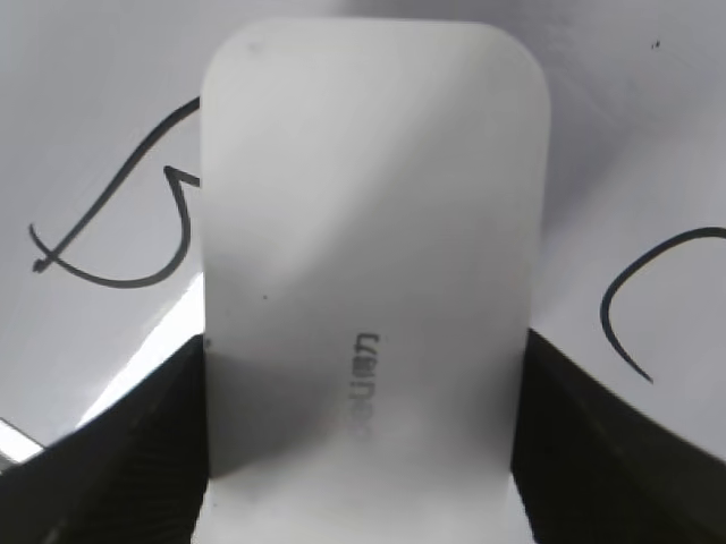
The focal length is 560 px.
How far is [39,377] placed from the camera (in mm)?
195

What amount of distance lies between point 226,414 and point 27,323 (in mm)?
124

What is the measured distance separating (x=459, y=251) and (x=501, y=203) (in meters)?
0.011

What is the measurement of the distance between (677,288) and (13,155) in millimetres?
221

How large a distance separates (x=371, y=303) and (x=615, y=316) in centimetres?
12.0

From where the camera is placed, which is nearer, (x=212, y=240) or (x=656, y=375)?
(x=212, y=240)

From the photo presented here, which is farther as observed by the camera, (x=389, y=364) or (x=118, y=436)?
(x=389, y=364)

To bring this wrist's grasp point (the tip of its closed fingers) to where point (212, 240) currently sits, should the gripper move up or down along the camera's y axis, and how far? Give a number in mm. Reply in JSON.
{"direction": "up", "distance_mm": 27}

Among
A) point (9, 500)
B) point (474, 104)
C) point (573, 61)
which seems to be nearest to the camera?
point (9, 500)

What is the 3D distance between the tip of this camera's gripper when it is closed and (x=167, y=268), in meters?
0.095

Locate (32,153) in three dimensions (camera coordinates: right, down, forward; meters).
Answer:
(-0.107, -0.031, 0.180)

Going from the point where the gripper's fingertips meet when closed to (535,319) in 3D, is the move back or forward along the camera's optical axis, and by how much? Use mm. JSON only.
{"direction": "forward", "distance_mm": 67}

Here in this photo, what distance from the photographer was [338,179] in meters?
0.098

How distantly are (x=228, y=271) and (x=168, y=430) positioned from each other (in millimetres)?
29

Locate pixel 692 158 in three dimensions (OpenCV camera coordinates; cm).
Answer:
(10.3, -2.9, 17.7)

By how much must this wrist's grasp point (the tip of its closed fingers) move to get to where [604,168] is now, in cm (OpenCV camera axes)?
(7.7, -5.2, 5.7)

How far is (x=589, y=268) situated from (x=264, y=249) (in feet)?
0.410

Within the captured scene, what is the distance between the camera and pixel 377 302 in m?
0.102

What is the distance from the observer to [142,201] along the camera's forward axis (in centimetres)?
18.3

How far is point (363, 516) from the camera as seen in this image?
109 millimetres

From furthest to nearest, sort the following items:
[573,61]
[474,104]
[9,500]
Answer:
[573,61] → [474,104] → [9,500]

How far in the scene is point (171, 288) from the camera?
7.42 inches

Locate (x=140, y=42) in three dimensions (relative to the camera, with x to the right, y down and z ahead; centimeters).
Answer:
(-7.0, -6.5, 17.4)

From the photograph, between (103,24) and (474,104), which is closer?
(474,104)

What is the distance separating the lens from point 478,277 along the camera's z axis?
10.1cm

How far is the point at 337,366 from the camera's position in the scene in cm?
10.4

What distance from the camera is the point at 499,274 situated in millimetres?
101
